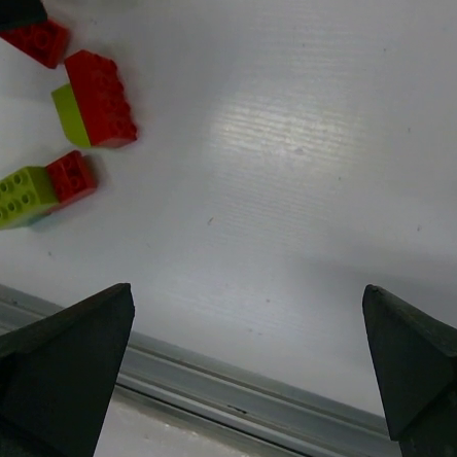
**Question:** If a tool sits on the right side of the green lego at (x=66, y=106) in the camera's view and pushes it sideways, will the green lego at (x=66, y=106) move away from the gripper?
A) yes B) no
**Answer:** A

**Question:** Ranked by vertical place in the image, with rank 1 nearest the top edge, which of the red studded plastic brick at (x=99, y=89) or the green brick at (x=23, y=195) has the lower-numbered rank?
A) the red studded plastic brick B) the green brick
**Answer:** A

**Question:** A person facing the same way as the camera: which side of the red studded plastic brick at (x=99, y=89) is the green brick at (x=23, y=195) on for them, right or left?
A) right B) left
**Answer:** B

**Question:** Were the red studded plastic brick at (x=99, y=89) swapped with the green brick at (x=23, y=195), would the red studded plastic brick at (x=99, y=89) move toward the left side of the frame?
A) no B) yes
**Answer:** B

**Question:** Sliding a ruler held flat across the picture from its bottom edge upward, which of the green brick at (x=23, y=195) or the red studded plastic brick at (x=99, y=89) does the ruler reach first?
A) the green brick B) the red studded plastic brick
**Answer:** A

